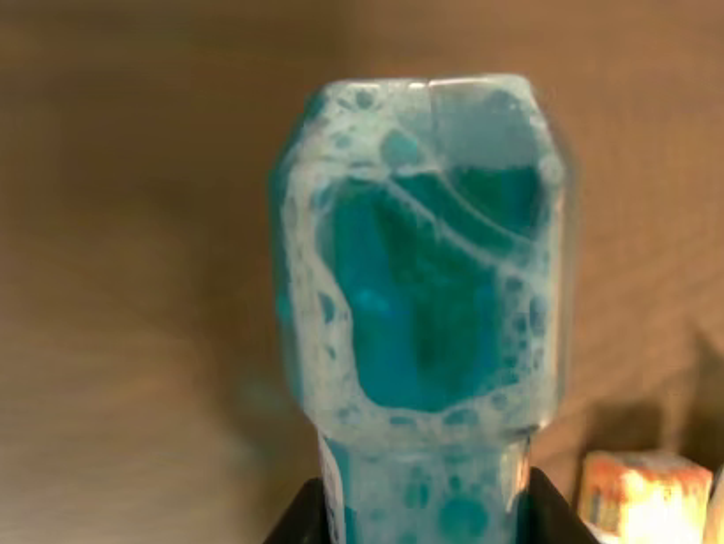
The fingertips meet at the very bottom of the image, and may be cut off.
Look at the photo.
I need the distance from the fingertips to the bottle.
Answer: approximately 0.056 meters
